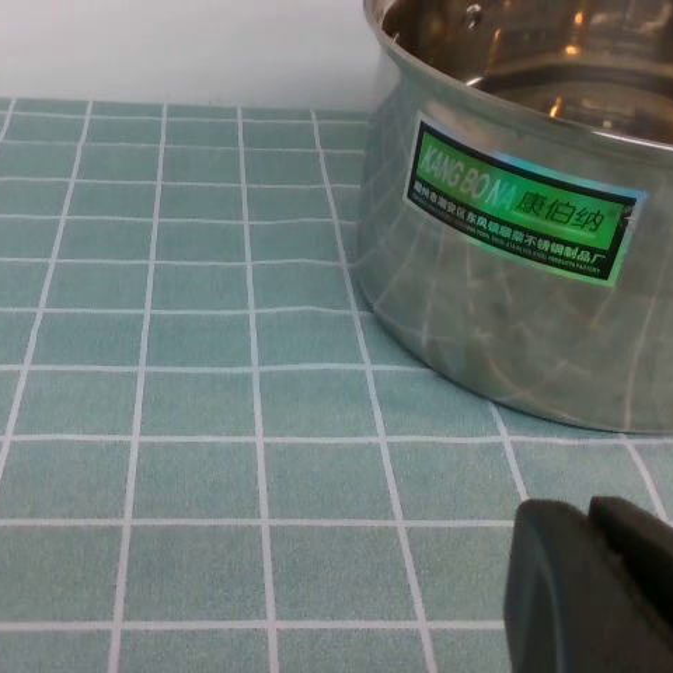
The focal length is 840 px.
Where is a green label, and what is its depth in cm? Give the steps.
Pixel: (520, 216)
Endpoints: (411, 170), (623, 244)
Apparent size = sqrt((623 - 411)^2 + (244 - 170)^2) = 225 px
Actual size: about 8.4 cm
Depth = focal length * actual size / apparent size = 840 * 8.4 / 225 = 31.4 cm
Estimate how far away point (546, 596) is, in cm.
9.2
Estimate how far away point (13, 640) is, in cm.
26.7
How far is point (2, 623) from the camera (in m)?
0.271
